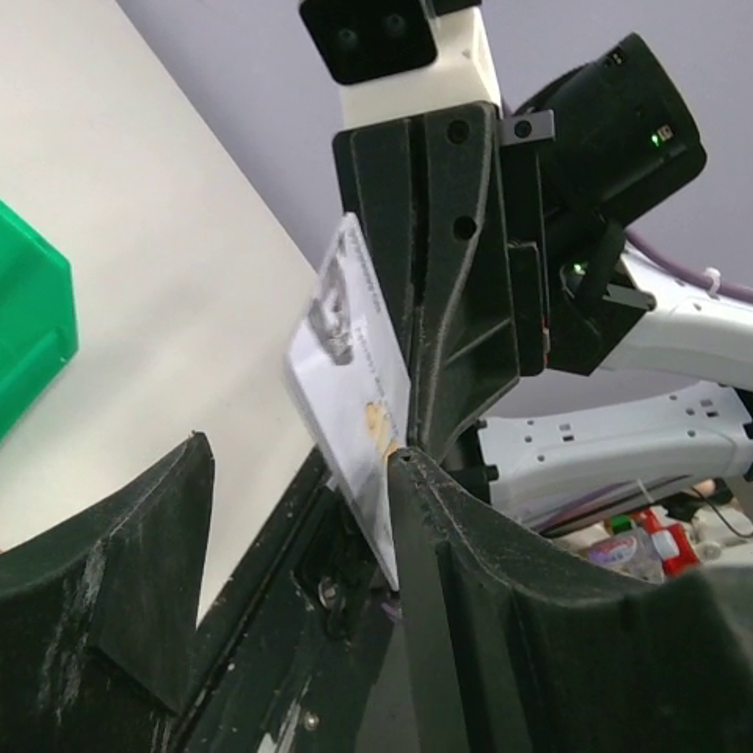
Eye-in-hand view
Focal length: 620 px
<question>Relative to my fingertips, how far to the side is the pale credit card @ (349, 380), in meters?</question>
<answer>0.01 m right</answer>
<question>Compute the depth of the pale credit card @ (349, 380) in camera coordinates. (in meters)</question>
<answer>Approximately 0.14 m</answer>
